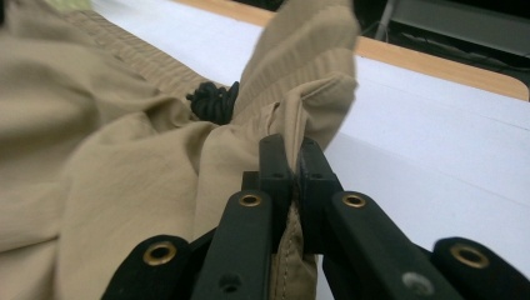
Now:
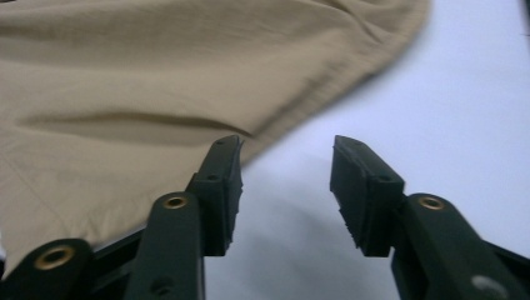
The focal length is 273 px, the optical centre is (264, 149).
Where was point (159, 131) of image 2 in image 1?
out of view
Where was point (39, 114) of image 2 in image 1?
out of view
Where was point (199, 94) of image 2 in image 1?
out of view
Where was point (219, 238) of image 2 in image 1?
on the gripper
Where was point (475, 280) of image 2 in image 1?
on the gripper
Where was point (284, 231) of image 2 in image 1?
out of view
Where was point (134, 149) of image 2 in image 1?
out of view
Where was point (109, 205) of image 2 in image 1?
out of view
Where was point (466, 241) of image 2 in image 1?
on the gripper
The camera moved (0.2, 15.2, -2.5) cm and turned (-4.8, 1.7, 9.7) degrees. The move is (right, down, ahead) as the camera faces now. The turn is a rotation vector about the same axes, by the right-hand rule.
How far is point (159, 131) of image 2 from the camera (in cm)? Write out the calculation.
In image 1: out of view, so can't triangulate
Depth ≈ 15.8 cm
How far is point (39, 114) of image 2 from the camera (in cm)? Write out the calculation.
In image 1: out of view, so can't triangulate
Depth ≈ 16.5 cm
